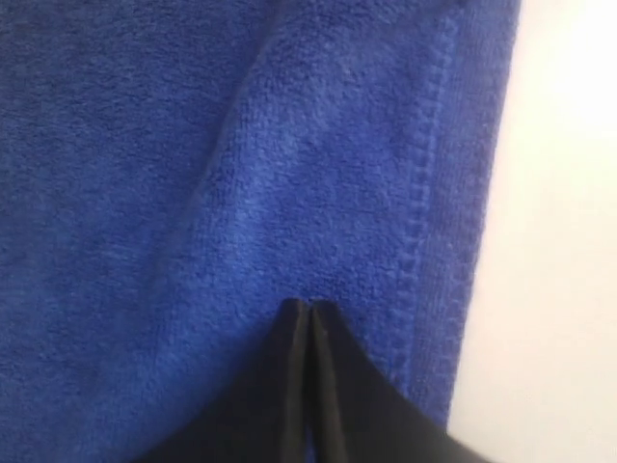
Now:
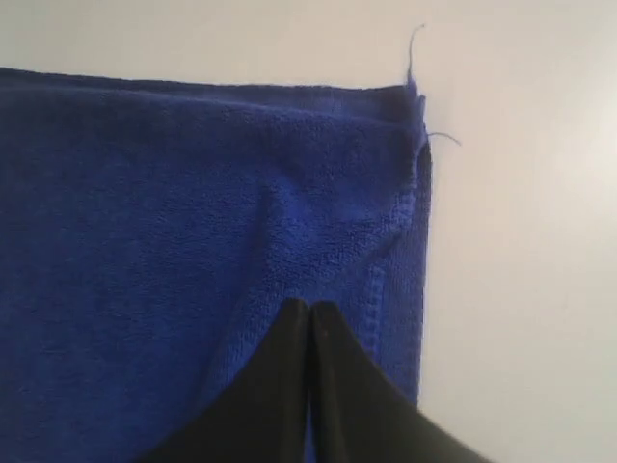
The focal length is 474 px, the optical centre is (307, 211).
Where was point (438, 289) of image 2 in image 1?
[526, 45]
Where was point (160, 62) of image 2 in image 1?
out of view
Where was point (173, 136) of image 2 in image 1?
out of view
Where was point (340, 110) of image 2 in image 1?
out of view
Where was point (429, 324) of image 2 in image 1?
[510, 90]
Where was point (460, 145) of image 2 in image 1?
out of view
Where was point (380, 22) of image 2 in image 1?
out of view
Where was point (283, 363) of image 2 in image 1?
on the gripper
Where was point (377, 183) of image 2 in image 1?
out of view
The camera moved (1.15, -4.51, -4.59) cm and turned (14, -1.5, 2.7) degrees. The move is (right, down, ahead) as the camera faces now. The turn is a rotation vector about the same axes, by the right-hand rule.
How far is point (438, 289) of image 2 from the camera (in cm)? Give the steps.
In image 1: (526, 45)
Lens distortion: small
Corrected for the turn = (526, 45) rotated by (-14, 1.5, -2.7) degrees = (524, 156)
Shift in y = 156 - 289 = -133 px
Pixels from centre = 156 - 211 = -55 px
Depth = (focal length * move down - pixels from centre * move ahead) / shift = (474 * (-4.51) - (-55) * (-4.59)) / (-133) = (-2137.74 - 252.45) / (-133) = -2390.19 / (-133) = 18.0 cm
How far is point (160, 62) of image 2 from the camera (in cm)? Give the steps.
In image 1: out of view, so can't triangulate
Estimated depth: about 25.1 cm
